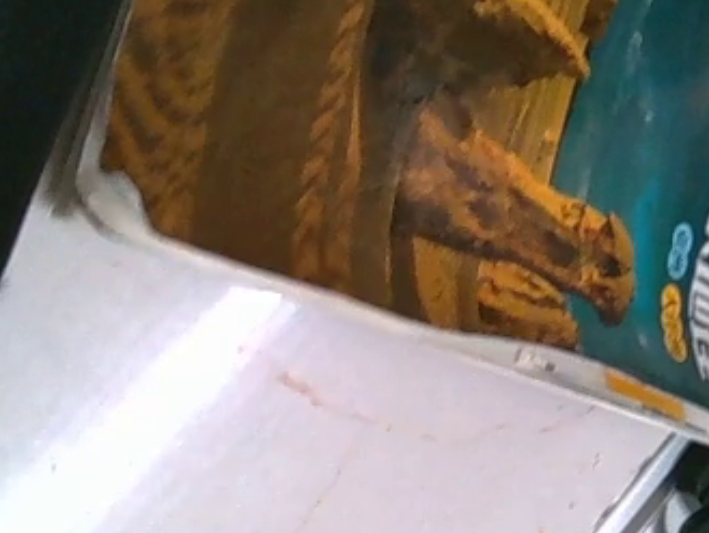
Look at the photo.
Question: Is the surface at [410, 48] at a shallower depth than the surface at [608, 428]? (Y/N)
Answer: Y

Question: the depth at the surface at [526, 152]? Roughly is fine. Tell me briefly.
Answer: Estimated at 0.21 m.

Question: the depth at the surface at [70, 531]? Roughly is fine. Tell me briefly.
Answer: Somewhere near 0.18 m.

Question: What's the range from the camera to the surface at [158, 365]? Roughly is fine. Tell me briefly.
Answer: Around 0.18 m.

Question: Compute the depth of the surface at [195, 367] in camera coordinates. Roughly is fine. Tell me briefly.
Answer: Estimated at 0.19 m.

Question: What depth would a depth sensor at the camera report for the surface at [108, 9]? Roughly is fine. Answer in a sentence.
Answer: The camera is 0.16 m from the surface at [108, 9].

